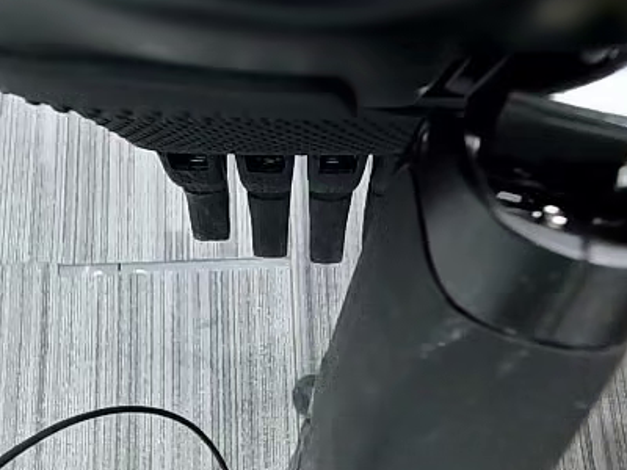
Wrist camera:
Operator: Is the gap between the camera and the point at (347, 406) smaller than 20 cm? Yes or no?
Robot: yes
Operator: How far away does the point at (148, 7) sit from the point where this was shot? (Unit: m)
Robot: 0.052 m
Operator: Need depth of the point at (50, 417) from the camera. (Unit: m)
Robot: 0.589 m
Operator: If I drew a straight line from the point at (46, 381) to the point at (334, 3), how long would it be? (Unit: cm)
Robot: 67.5 cm
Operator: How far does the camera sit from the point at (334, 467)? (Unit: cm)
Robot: 8.8 cm
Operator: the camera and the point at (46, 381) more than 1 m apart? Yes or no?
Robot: no
